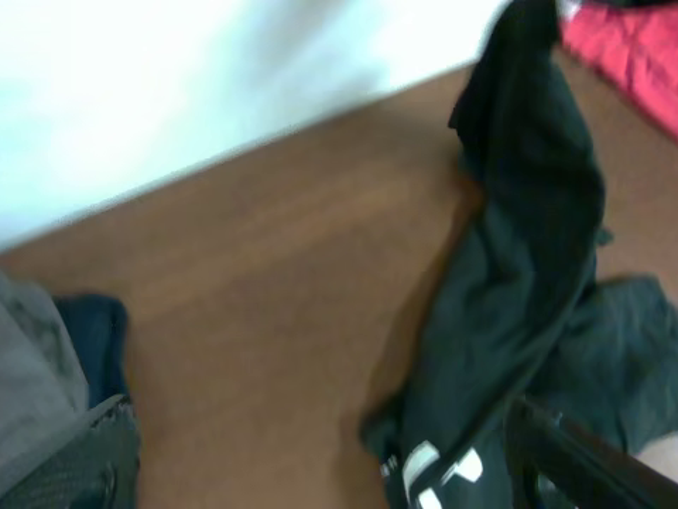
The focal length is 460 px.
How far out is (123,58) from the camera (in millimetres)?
383

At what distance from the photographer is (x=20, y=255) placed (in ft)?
1.570

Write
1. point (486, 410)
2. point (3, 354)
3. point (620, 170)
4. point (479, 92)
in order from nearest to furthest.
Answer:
1. point (3, 354)
2. point (486, 410)
3. point (479, 92)
4. point (620, 170)

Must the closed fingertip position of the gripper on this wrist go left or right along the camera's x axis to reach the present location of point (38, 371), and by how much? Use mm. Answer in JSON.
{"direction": "left", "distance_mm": 223}

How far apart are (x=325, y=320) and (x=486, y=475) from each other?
194 mm

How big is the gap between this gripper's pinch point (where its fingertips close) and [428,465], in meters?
0.286

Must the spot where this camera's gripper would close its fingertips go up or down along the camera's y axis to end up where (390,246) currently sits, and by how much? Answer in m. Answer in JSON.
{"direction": "up", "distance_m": 0.042}

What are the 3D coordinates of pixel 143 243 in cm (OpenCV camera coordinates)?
(-21.2, -1.2, 48.8)

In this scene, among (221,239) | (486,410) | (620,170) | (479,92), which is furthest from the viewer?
(620,170)

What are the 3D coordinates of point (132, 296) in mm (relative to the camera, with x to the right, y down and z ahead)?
(-212, 43, 461)

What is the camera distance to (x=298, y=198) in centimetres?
51.8

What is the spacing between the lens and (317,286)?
0.471 meters

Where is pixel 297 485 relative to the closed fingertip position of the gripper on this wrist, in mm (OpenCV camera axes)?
(-31, 163, 293)

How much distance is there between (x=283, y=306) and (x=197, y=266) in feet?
0.336

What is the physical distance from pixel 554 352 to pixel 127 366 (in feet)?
1.308

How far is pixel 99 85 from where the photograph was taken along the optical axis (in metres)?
0.392

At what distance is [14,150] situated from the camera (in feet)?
1.315

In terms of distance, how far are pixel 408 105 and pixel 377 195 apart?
145 millimetres

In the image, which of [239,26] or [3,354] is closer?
[3,354]

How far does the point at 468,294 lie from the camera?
1.456ft

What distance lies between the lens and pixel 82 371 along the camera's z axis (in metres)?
0.377

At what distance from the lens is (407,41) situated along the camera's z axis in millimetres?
536

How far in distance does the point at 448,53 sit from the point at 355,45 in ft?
0.501

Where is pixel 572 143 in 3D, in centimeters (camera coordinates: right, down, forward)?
(20.3, -9.7, 40.5)

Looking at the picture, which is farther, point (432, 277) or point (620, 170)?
point (620, 170)

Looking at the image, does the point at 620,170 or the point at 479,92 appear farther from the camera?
the point at 620,170

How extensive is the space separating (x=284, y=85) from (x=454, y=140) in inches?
8.42
